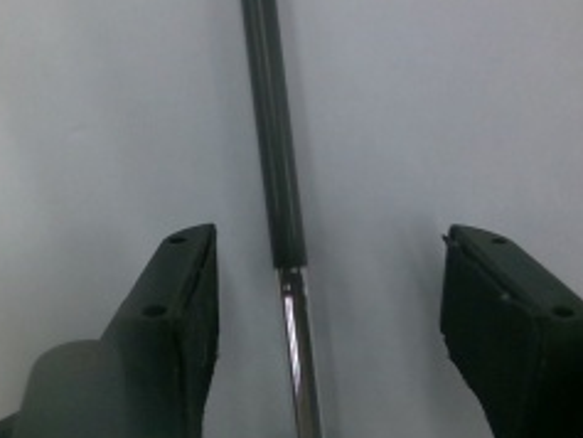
[INFO] the thin black pen located at (274, 124) distance to camera: 116 mm
[INFO] the spot at pixel (62, 289) depth value: 126 mm
[INFO] distance from camera to the spot at pixel (535, 210): 118 mm
